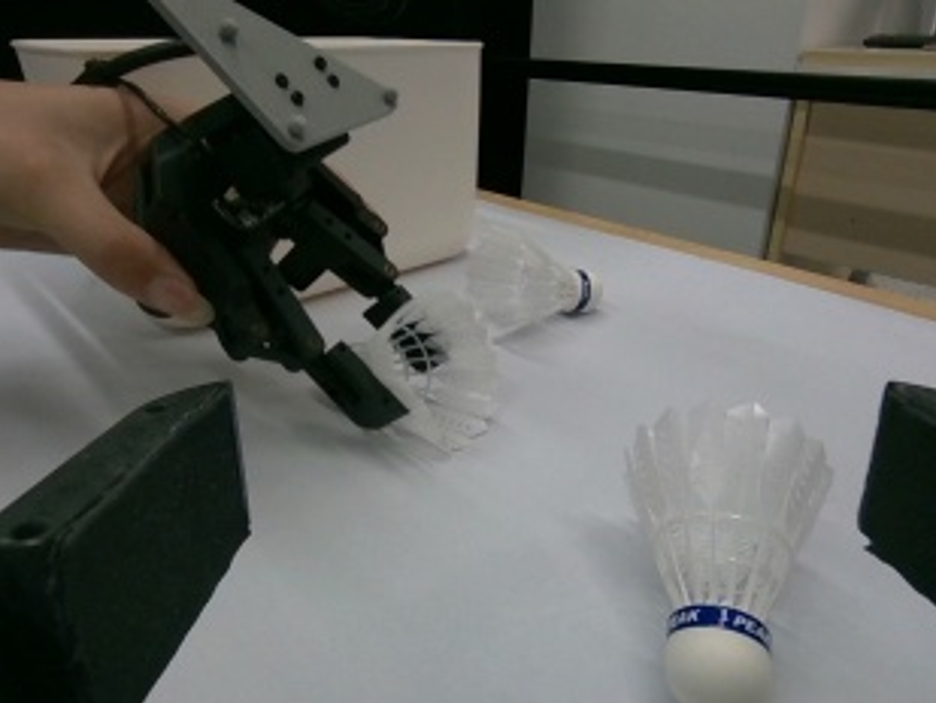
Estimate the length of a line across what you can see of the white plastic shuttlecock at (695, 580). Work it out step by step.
Actual span ≈ 7.7 cm
Edge pixels: (666, 681), (746, 408)
Apparent span = √((746 - 666)² + (681 - 408)²) = 284 px
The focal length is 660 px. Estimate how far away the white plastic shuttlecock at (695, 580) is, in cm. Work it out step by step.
Distance = focal length × actual span / apparent span = 660 × 7.7 / 284 = 17.9 cm
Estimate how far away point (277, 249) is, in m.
0.374
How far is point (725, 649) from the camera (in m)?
0.155
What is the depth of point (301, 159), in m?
0.249
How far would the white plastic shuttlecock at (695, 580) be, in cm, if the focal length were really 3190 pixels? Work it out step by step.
Distance = focal length × actual span / apparent span = 3190 × 7.7 / 284 = 86.5 cm
